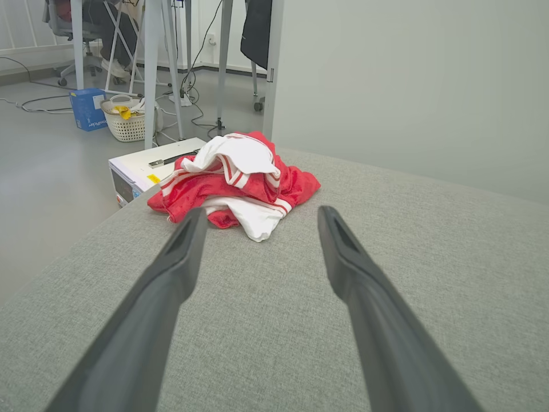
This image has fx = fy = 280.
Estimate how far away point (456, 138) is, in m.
0.572
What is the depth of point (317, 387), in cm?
18.3
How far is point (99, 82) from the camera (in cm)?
203.5
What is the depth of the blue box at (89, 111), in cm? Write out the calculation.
Physical span ≈ 19.0 cm
Endpoints: (86, 89), (92, 129)
Span in the image = √((92 − 86)² + (129 − 89)²) = 40 px
Distance from the camera = focal length × physical span ÷ span in the image = 280 × 19.0 ÷ 40 = 133.0 cm
